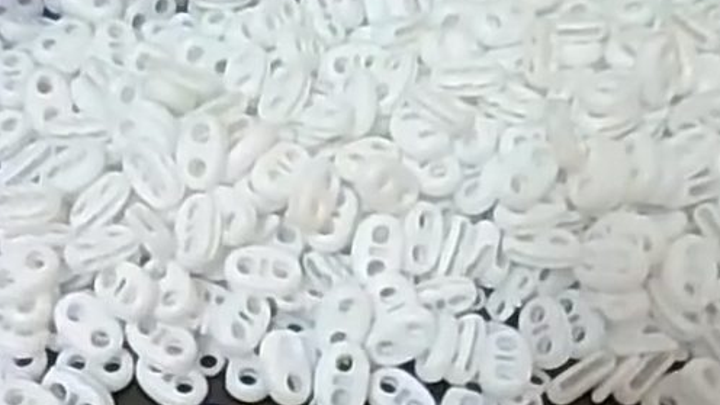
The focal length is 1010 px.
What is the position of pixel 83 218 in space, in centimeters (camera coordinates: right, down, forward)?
(-8.1, 0.4, 29.0)

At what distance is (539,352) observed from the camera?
306mm

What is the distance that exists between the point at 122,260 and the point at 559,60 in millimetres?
150

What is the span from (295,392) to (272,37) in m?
0.117

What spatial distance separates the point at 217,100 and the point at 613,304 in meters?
0.132

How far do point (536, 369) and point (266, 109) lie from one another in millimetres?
111

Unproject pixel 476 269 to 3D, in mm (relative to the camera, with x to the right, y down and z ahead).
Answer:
(35, 21, 316)

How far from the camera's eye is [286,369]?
0.943 ft

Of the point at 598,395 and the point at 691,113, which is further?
the point at 691,113

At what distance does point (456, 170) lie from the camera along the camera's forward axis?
312 millimetres

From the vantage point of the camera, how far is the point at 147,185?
0.293 metres

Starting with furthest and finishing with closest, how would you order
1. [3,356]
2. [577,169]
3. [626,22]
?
1. [626,22]
2. [577,169]
3. [3,356]

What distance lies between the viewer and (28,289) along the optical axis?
27.4 cm

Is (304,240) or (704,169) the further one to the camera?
(704,169)

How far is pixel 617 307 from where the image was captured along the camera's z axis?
0.306 meters

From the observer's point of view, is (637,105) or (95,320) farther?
(637,105)

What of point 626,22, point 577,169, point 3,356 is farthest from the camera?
point 626,22

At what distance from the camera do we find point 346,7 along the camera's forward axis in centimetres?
34.9

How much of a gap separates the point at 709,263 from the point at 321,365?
11.7 cm

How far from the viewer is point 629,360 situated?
30.3 centimetres

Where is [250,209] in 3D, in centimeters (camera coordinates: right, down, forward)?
(-3.2, 0.2, 29.0)

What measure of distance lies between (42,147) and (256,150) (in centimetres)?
6.9

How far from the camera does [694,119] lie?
0.334 m
